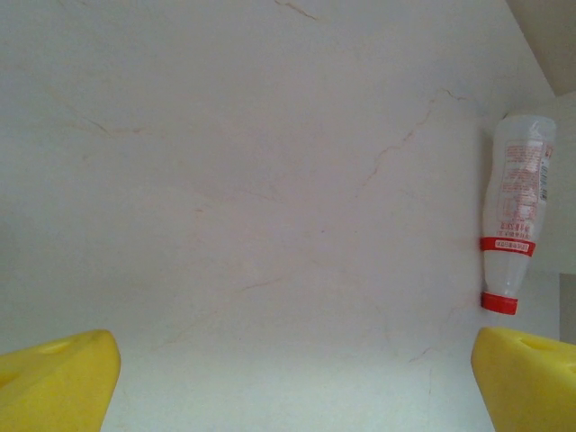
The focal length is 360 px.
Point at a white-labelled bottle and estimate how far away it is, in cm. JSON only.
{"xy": [517, 195], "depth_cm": 34.4}
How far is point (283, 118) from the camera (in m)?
0.198
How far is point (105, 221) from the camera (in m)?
0.135
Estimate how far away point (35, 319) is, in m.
0.119
